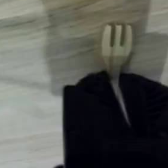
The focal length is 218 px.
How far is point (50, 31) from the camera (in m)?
0.184
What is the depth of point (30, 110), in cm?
22.9
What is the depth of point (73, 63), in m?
0.200
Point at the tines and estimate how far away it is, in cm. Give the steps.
Pixel: (116, 43)
Opposite edges: (100, 51), (132, 51)
Size in pixels = 132 - 100 = 32 px
True size ≈ 2.8 cm
Depth = focal length * true size / size in pixels = 218 * 2.8 / 32 = 19.1 cm
